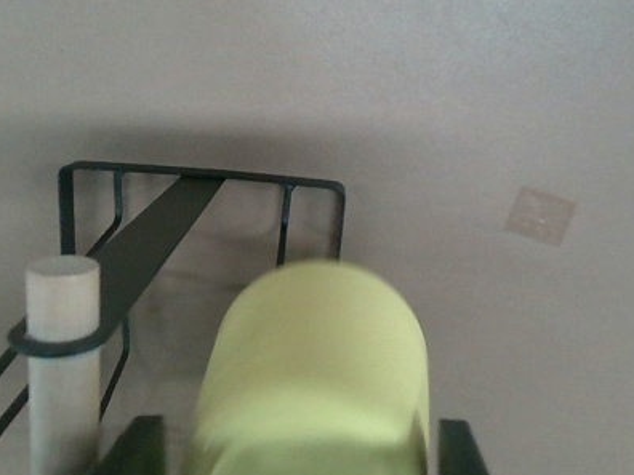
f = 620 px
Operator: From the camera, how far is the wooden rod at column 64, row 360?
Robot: 4.6 inches
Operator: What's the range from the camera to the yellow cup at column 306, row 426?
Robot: 5.1 inches
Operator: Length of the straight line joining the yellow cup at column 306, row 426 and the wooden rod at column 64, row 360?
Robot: 1.9 inches
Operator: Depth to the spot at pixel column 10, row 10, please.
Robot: 10.9 inches
